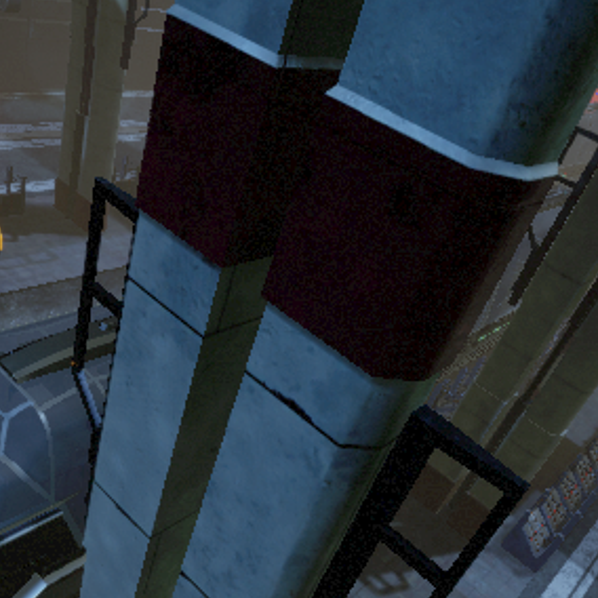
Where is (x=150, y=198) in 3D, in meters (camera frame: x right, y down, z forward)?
(-0.92, -0.58, 4.22)

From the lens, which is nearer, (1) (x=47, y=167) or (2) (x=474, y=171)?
(2) (x=474, y=171)

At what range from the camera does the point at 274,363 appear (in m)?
3.89

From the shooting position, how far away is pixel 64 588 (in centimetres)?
1027

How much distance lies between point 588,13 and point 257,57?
4.83 feet

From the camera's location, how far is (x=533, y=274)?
46.0 feet

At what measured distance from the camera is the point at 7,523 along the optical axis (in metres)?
8.54

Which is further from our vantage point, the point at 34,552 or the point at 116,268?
the point at 116,268

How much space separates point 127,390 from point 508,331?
429 inches

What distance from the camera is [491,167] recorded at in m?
2.99

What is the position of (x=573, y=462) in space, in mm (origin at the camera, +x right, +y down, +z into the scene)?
(7362, 4538, 18301)

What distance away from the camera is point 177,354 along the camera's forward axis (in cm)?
442

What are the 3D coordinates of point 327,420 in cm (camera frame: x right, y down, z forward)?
(15, 70, 373)

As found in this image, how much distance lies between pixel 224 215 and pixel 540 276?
1099 centimetres

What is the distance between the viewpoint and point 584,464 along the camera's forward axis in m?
19.0

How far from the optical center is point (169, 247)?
4251 mm

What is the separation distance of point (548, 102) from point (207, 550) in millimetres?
3563

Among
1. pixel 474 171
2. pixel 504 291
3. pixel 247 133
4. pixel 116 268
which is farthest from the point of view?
pixel 504 291

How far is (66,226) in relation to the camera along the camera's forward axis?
75.7 feet

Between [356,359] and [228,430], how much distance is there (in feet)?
3.97

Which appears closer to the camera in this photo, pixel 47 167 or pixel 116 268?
pixel 116 268

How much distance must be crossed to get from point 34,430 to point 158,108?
26.1ft

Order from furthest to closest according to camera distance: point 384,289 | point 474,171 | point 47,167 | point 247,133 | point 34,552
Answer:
point 47,167, point 34,552, point 247,133, point 384,289, point 474,171
